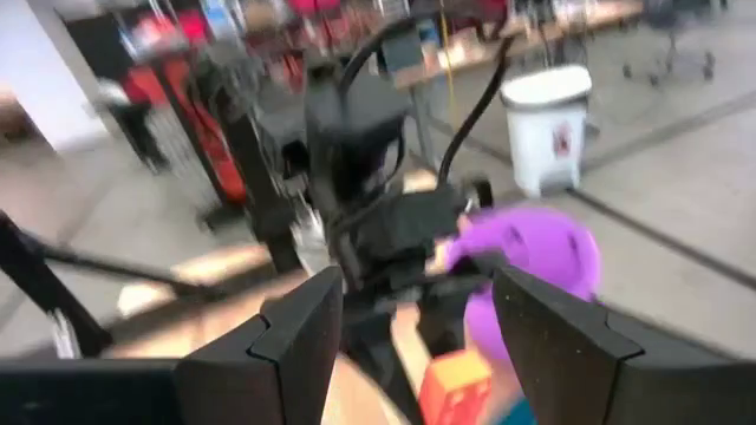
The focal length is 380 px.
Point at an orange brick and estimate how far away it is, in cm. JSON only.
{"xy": [455, 388], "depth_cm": 20.2}
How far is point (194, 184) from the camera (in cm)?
271.0
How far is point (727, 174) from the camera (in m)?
2.021
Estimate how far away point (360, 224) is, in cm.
26.1
